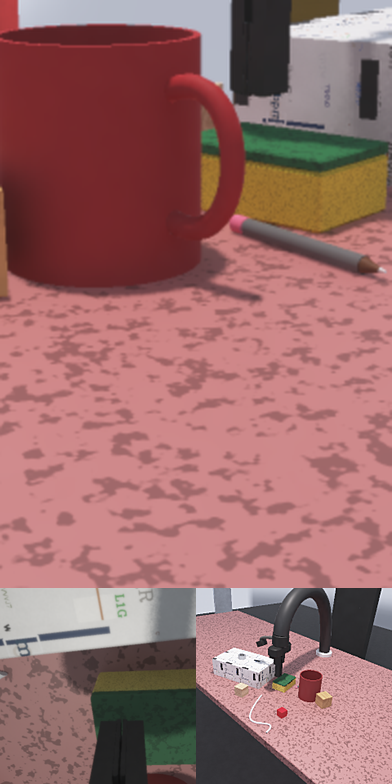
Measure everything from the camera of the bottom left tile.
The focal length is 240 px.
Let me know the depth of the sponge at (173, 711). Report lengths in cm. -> 14.4
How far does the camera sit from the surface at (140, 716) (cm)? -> 14.9
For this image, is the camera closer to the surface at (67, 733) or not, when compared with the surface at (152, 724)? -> No
